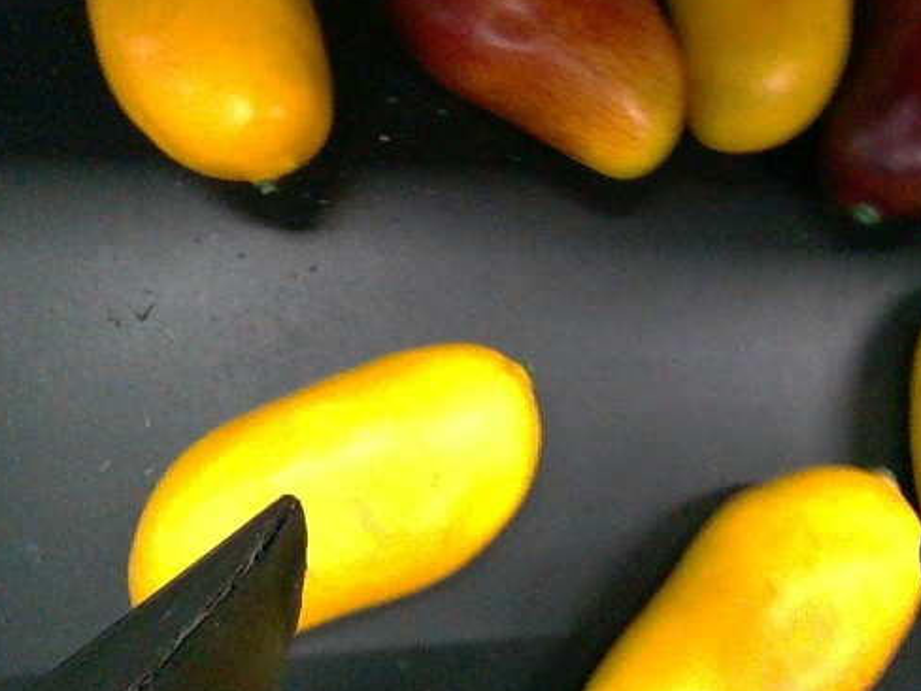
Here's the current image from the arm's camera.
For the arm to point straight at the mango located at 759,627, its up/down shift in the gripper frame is 10 centimetres down.
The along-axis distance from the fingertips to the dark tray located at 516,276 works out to 16 centimetres.
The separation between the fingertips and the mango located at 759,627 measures 12 centimetres.
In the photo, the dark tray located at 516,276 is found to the left of the gripper.
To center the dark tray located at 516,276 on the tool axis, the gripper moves 2 centimetres to the left and 3 centimetres down.
